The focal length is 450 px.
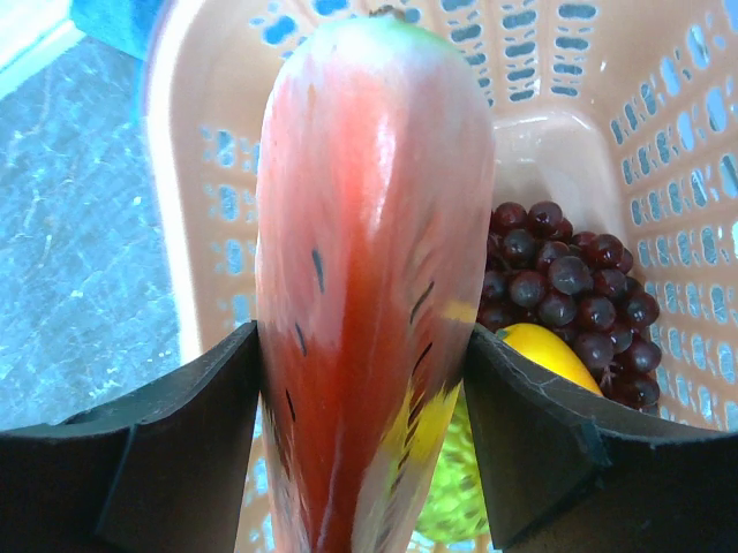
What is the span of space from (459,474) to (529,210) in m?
0.143

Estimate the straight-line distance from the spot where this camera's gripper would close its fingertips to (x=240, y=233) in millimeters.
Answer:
67

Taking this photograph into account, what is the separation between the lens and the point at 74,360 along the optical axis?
40.5 centimetres

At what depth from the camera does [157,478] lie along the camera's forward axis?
0.071 meters

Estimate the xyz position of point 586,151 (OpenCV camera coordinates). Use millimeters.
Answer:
(126, -73, 259)

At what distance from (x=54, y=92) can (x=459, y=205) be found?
0.461m

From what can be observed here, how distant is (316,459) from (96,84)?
0.424 m

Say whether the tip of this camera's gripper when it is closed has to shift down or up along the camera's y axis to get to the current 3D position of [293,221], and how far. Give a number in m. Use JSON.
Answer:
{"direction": "up", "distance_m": 0.028}

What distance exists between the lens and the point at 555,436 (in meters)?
0.074

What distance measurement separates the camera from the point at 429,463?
0.127 m

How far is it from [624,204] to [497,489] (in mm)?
198

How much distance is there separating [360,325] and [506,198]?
0.213 meters

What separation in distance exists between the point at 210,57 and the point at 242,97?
0.022 m

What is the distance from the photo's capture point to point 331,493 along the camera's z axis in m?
0.100

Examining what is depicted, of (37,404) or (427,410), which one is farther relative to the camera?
(37,404)

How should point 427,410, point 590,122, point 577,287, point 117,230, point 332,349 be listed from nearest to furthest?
point 332,349 → point 427,410 → point 577,287 → point 590,122 → point 117,230

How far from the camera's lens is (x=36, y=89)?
41.3 centimetres

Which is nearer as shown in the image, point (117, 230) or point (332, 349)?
point (332, 349)

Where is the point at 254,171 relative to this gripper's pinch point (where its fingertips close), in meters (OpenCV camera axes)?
(-0.047, -0.062, 0.041)

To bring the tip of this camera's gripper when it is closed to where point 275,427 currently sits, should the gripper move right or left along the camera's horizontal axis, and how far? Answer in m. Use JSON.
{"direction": "left", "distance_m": 0.022}

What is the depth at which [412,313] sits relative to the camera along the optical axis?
93 mm

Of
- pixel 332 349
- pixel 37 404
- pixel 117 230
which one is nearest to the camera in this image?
pixel 332 349

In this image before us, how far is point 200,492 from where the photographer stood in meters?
0.089

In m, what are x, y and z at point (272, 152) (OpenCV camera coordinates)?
(-0.020, -0.026, 0.094)

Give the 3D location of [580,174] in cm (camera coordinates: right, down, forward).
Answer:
(12.3, -6.0, 26.0)

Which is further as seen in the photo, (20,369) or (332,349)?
(20,369)

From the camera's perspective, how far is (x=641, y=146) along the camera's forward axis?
8.19 inches
